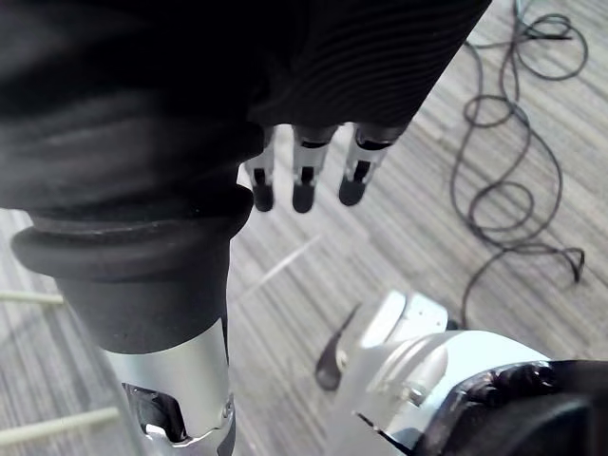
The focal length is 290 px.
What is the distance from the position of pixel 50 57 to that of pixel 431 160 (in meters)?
0.832

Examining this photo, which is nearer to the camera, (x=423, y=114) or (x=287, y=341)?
(x=287, y=341)

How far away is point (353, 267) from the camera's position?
26.66 inches

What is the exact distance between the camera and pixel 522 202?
0.677m

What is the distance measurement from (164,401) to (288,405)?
55.1 centimetres

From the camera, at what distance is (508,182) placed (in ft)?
2.293

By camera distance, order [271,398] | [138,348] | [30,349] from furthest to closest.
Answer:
[30,349]
[271,398]
[138,348]

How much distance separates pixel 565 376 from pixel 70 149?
212 millimetres

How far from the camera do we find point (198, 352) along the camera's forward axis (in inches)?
3.03

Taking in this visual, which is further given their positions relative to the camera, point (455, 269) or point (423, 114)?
point (423, 114)

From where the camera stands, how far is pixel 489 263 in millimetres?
628

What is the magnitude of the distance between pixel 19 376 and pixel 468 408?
3.257 feet

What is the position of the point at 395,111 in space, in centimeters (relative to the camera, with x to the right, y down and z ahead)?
(3.1, -4.0, 9.0)

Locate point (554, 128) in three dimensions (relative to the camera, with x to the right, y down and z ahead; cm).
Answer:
(65.2, -27.8, 72.1)

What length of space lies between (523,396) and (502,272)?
569mm

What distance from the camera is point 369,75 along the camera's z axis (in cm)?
6.8

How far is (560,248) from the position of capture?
61.8 centimetres

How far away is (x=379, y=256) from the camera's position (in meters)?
0.684

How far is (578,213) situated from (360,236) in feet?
1.584

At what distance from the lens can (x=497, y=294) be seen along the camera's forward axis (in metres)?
0.597

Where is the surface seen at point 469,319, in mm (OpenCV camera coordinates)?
(355, 166, 590)

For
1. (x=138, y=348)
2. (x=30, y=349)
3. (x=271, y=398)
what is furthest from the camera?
(x=30, y=349)

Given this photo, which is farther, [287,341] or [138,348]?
[287,341]
